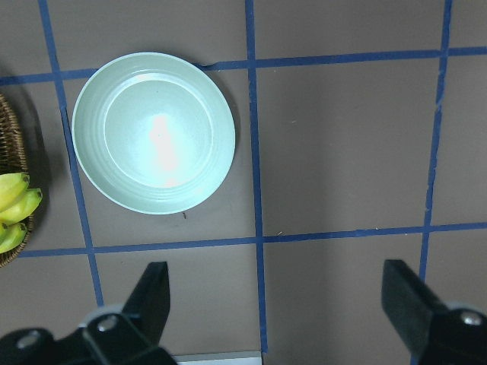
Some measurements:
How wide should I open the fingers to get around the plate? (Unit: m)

0.196

